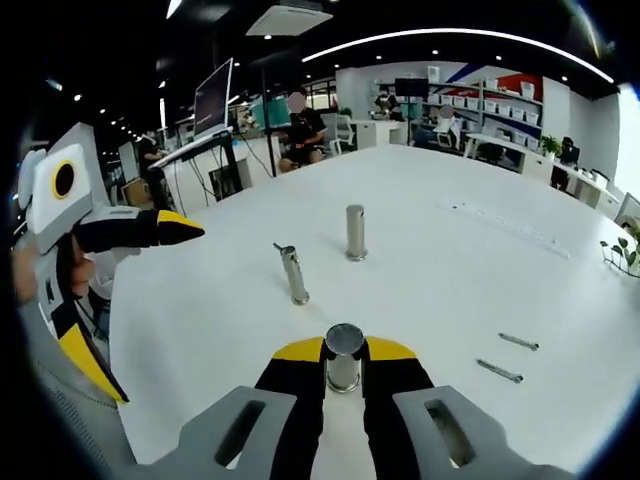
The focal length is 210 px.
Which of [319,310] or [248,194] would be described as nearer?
[319,310]

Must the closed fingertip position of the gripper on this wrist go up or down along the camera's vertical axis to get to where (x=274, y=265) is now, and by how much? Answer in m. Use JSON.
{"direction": "up", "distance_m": 0.035}

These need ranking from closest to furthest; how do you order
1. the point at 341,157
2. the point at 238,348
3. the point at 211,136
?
the point at 238,348
the point at 211,136
the point at 341,157

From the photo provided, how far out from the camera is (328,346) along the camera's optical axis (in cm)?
9.9

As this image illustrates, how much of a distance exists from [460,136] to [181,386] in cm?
532.2

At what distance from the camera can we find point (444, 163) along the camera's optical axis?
0.63 m

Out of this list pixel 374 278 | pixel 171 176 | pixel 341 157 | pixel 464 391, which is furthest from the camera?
pixel 171 176

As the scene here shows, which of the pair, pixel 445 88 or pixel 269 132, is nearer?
pixel 269 132

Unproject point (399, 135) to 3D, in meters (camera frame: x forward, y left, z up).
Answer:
(3.417, -1.223, 2.002)

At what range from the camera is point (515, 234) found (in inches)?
10.39

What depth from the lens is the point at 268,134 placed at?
5.207 feet

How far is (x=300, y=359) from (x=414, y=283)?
0.17m

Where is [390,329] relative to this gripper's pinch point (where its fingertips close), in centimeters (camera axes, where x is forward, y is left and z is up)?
(4.5, -4.6, -1.3)

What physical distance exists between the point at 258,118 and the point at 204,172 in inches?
27.28

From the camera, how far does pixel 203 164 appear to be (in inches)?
60.89

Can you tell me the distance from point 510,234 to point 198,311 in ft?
1.54

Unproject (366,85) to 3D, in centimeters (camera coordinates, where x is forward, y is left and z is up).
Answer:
(462.6, -92.2, 439.3)

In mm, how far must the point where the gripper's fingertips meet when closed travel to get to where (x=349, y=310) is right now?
69

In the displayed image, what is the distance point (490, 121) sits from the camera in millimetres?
3136

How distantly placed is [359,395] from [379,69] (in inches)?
251.05

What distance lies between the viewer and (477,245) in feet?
0.83

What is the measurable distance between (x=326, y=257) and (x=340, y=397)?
0.17 m

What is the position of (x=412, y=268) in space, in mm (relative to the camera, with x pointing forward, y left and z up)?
(232, -92, -28)

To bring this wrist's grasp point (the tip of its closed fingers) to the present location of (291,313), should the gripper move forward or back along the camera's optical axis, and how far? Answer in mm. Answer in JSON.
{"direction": "forward", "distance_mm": 70}

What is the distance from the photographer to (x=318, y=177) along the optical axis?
543 millimetres

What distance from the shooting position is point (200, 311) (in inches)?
7.78

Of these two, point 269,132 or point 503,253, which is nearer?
point 503,253
